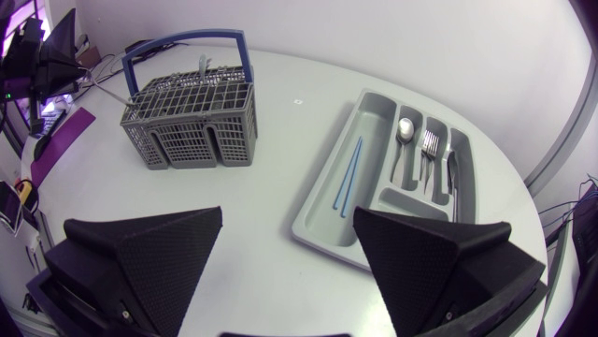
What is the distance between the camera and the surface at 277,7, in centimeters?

Close to 57.5 centimeters.

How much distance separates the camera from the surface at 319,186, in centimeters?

Roughly 28.8 centimeters.

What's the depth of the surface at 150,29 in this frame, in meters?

The surface at 150,29 sits about 0.832 meters away.

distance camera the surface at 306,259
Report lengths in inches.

Somewhere near 10.2 inches.

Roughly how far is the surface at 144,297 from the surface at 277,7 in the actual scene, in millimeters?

Looks like 759 millimeters.

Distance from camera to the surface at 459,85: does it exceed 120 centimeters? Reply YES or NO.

NO.

